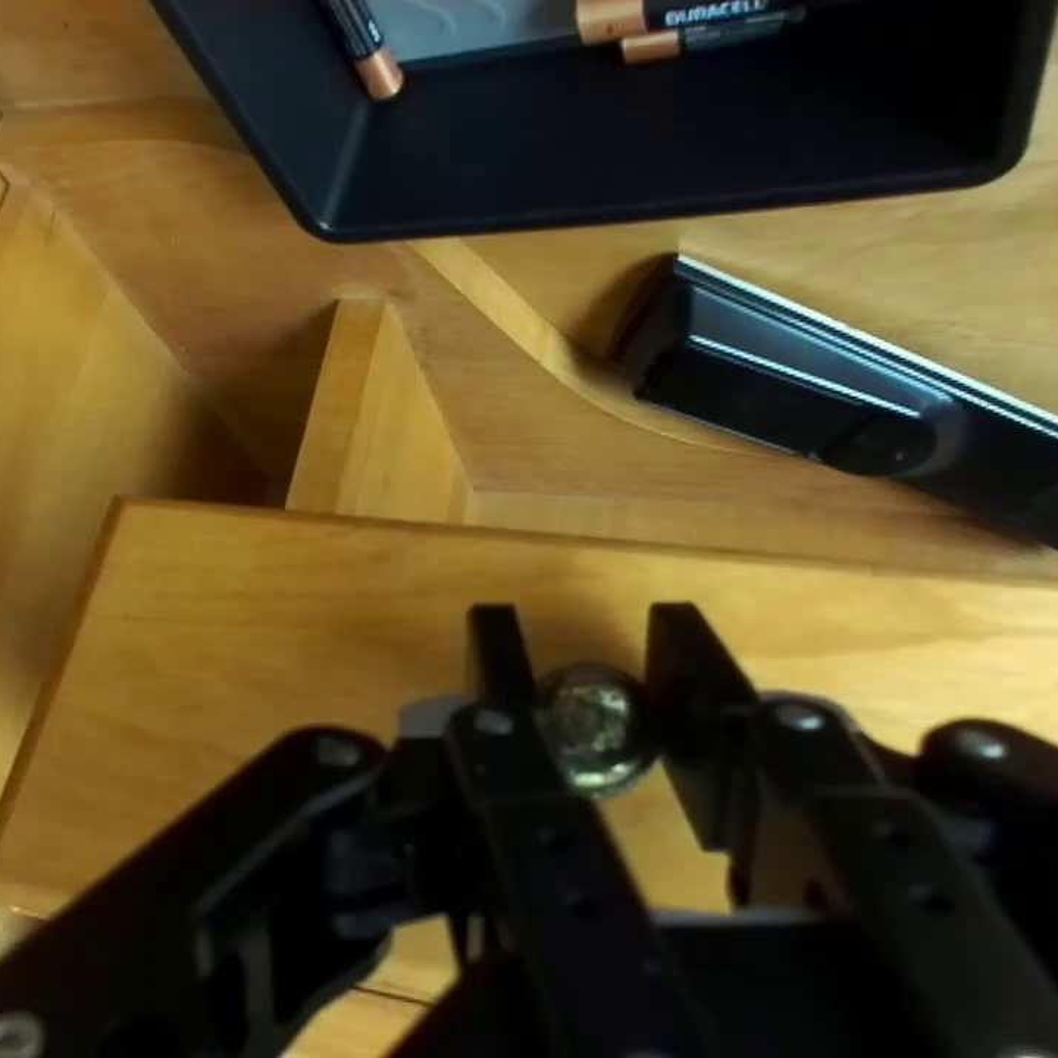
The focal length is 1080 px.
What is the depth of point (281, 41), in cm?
26.4
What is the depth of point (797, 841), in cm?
10.6
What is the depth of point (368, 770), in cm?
11.5
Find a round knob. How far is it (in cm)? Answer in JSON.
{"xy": [592, 731], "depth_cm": 16.5}
